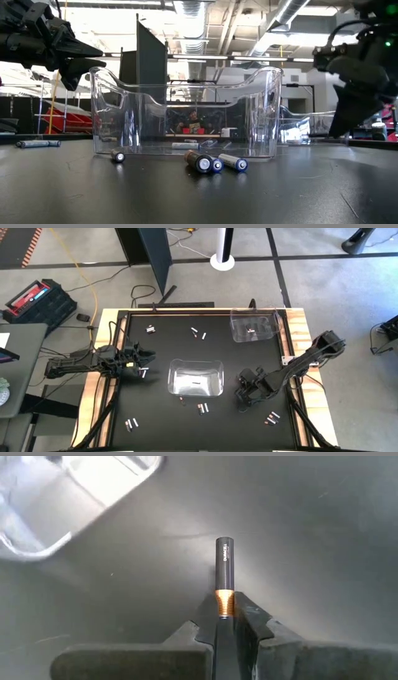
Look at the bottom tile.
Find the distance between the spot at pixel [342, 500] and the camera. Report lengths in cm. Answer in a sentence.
Relative to the camera, the spot at pixel [342, 500] sits at a depth of 15.7 cm.
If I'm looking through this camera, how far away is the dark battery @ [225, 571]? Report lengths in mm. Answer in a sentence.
The dark battery @ [225, 571] has a depth from the camera of 98 mm.
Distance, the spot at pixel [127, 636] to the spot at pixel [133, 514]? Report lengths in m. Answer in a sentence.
distance from the spot at pixel [127, 636] to the spot at pixel [133, 514] is roughly 0.089 m
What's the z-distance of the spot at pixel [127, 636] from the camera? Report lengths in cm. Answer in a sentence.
The spot at pixel [127, 636] has a depth from the camera of 13.5 cm.
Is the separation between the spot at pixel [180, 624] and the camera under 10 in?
yes
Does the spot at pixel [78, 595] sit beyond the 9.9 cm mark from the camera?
yes
